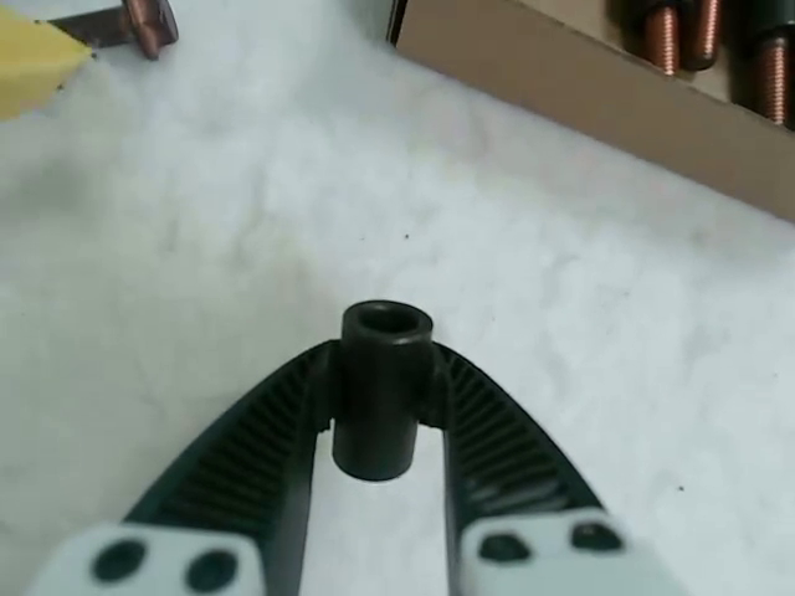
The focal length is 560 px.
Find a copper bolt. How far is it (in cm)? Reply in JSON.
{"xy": [663, 19], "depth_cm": 18.9}
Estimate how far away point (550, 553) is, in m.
0.08
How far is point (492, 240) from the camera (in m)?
0.18
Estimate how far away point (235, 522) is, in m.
0.08
